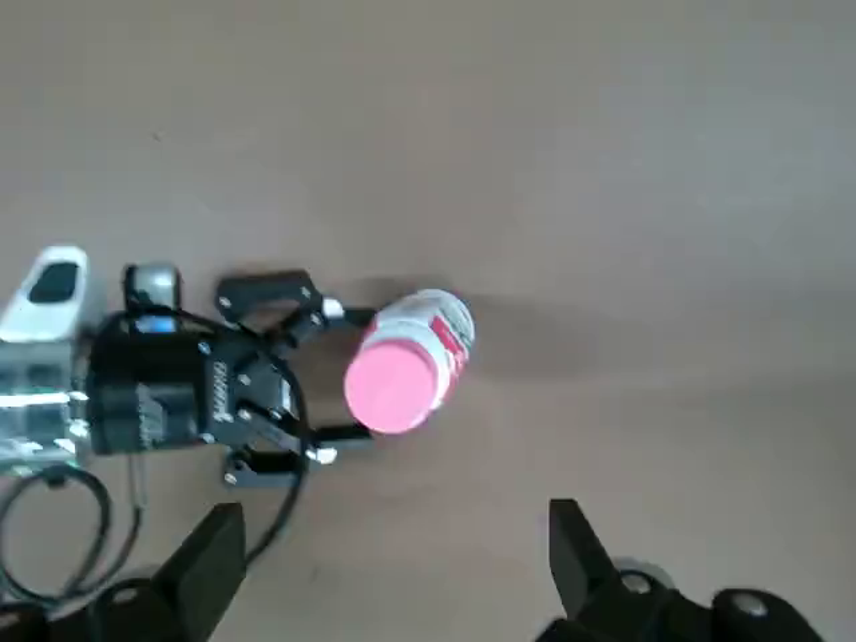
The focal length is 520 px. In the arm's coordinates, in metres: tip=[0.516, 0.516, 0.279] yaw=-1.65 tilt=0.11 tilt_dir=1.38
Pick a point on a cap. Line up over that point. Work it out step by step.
Cap: pixel (389, 385)
Where the gripper would land: (457, 357)
Offset right in the picture ≈ -0.016 m
Offset up in the picture ≈ 0.022 m, after correcting for the viewing angle (in raw pixels, the point is below the landing spot)
Picture right, in the arm's axes = (cos(yaw), sin(yaw)) = (cos(-1.65), sin(-1.65)) = (-0.079, -0.997)
Picture up, in the arm's axes = (-sin(yaw), cos(yaw)) = (0.997, -0.079)
Move = offset right * picture right + offset up * picture up = -0.016 * (-0.079, -0.997) + 0.022 * (0.997, -0.079) = (0.023, 0.014) m
Goal = tip + move = (0.516, 0.516) + (0.023, 0.014) = (0.539, 0.530) m
Distance to move = sqrt(0.023^2 + 0.014^2) = 0.027 m
Lined up to begin with (within 0.02 m)? 0.027 >= 0.02, so no
